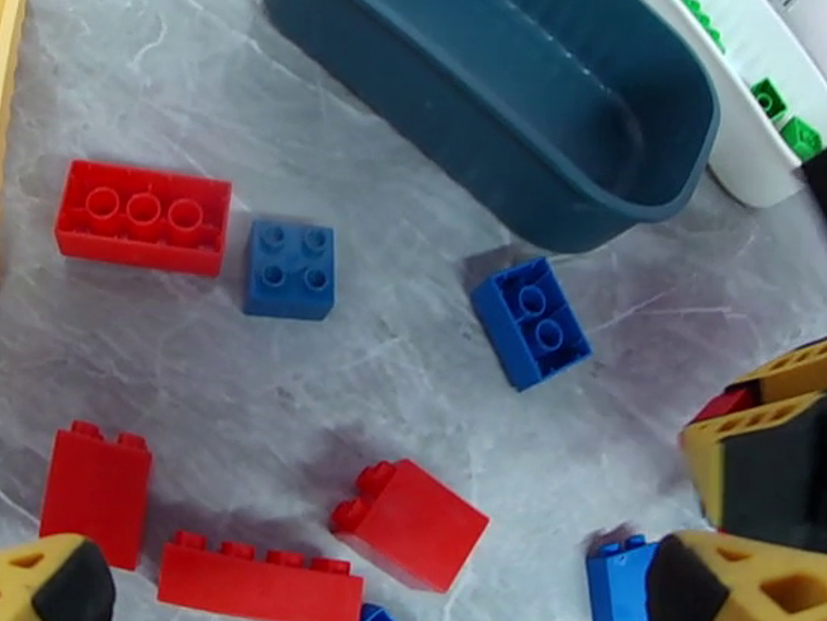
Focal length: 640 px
<question>If the photo were rotated 180 degrees, which side of the chunky red block at [419, 529] would the square blue brick at [289, 256] be on, right or left?</question>
<answer>right</answer>
<question>A person stands opposite the camera, facing it. Is 'reach right from the square blue brick at [289, 256]' the right advice for getting the chunky red block at [419, 529]?</question>
<answer>no</answer>
